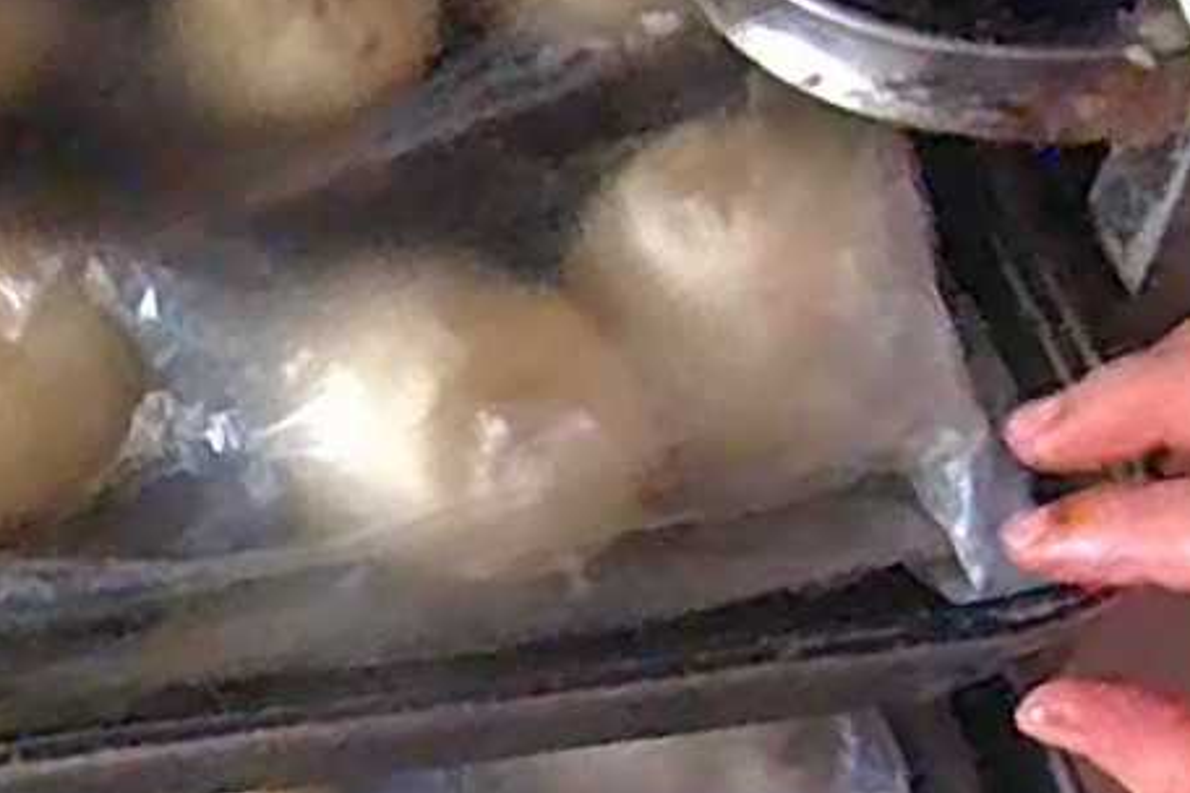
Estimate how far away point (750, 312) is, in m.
0.316
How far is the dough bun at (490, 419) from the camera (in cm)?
31.8
